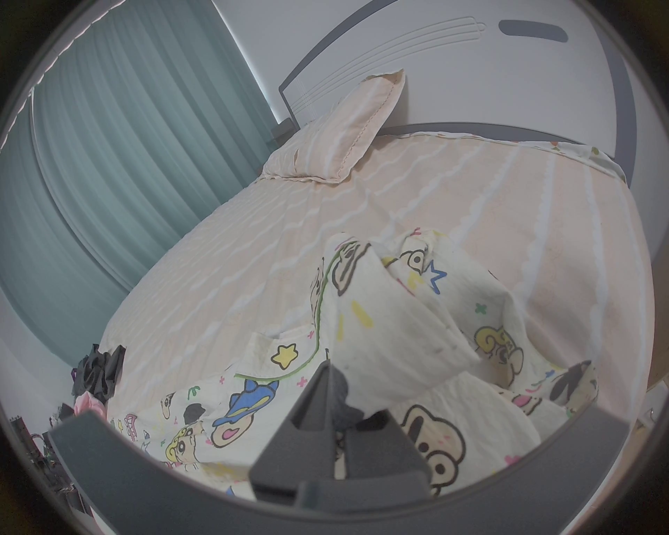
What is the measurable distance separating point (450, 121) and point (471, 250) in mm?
481

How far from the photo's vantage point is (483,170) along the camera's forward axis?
0.706 ft

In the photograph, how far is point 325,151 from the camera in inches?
15.14

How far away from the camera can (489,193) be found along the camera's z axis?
0.18m

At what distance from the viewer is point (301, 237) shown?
258 millimetres

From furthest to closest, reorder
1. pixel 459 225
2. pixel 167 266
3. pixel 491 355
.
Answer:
pixel 167 266, pixel 459 225, pixel 491 355

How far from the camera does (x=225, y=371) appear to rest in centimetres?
14.3

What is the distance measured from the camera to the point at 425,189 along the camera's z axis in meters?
0.23

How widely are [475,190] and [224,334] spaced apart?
14.34 inches

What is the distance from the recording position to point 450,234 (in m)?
0.16

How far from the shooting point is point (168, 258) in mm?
693

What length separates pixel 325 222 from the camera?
260mm

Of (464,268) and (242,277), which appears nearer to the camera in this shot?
(464,268)

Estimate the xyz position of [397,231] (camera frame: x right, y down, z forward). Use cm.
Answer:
(6.9, -3.9, 19.0)

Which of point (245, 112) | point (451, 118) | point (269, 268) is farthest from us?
point (245, 112)

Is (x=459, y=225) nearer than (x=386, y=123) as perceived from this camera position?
Yes

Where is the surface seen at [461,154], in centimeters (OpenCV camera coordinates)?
(25.0, -22.1, 27.0)

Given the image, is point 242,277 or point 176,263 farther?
point 176,263

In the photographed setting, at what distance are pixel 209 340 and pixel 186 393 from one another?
0.07 metres

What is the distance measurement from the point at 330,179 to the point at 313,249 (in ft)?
0.73

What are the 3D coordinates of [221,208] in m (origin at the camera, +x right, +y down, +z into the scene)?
(-0.598, -0.312, 0.833)

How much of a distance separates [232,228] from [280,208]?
0.17m

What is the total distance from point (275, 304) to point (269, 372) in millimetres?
76
